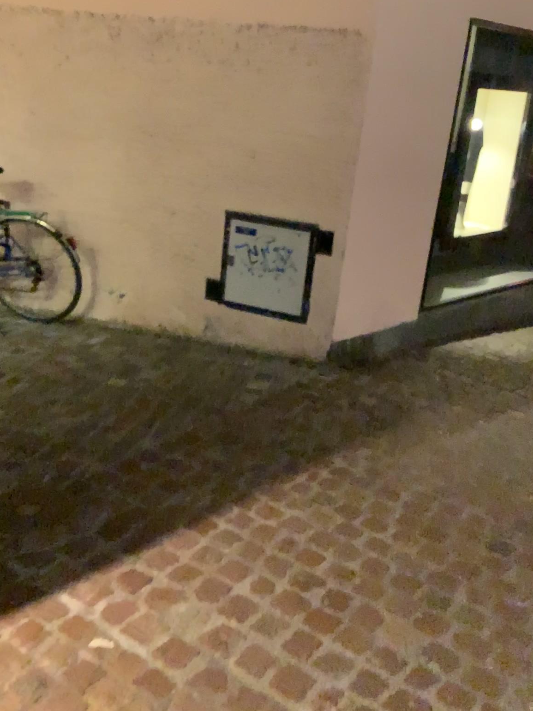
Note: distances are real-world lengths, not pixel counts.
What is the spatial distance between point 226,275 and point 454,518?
6.47 ft

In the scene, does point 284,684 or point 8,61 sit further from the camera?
point 8,61

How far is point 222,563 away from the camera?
2246 millimetres

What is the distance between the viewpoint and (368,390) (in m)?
3.77

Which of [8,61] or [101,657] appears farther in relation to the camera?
[8,61]

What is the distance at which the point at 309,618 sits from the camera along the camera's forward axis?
80.3 inches

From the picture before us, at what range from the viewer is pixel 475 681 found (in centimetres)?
190

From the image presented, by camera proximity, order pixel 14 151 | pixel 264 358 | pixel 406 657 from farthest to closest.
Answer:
pixel 14 151
pixel 264 358
pixel 406 657

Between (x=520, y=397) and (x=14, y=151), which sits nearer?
(x=520, y=397)

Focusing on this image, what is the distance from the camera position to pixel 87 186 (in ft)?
14.0

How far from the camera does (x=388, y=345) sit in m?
4.33

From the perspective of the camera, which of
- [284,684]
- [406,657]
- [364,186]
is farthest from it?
[364,186]

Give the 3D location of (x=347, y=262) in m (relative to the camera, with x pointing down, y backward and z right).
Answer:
(-0.49, -3.84, 0.42)

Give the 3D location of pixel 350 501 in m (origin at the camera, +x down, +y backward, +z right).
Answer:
(0.52, -2.69, 0.30)

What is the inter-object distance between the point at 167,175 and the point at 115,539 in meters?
2.35

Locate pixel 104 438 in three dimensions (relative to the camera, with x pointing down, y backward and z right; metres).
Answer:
(0.34, -2.98, -0.65)

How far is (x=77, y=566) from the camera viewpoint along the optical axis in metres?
2.15

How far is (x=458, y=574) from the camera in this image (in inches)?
92.3

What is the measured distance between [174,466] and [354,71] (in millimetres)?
2062

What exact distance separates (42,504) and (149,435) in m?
0.66

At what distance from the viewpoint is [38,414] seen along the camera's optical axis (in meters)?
3.17

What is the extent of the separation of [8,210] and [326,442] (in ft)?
8.29

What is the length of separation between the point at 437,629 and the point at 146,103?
10.0 feet
